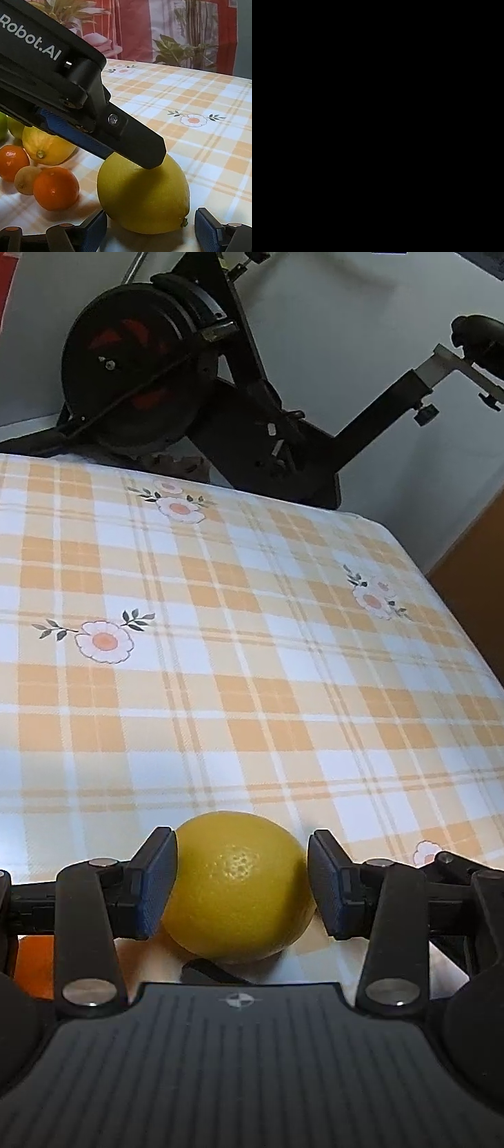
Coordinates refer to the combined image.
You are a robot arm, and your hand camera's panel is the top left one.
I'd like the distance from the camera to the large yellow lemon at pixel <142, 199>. Estimated at 0.120 m.
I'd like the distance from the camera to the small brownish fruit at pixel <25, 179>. Estimated at 0.194 m.
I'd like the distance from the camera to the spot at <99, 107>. Estimated at 0.103 m.
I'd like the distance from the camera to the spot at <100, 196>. Estimated at 0.136 m.
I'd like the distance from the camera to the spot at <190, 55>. Estimated at 0.916 m.
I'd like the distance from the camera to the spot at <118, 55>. Estimated at 0.848 m.
